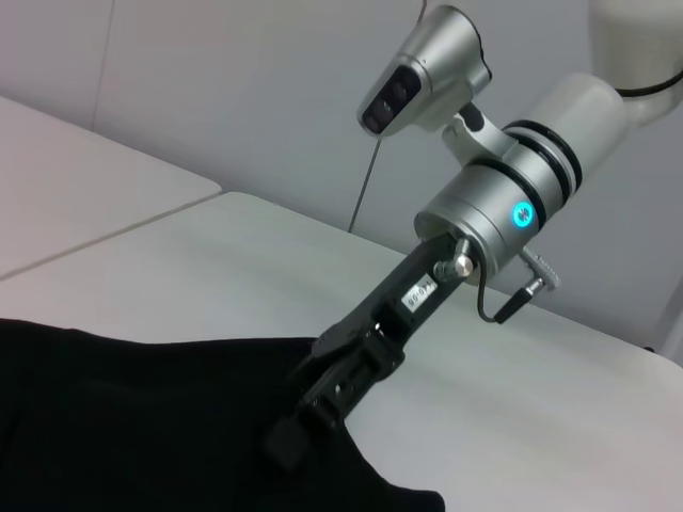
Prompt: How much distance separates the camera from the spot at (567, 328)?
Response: 74.5 centimetres

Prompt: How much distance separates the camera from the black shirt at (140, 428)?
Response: 35.5 centimetres

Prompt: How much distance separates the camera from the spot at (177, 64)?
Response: 83.4 centimetres

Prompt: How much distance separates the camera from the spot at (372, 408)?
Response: 47.0 centimetres

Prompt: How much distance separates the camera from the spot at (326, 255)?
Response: 72.3 centimetres

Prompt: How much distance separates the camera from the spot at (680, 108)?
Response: 70.5 centimetres

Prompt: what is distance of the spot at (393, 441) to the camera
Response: 44.1 centimetres

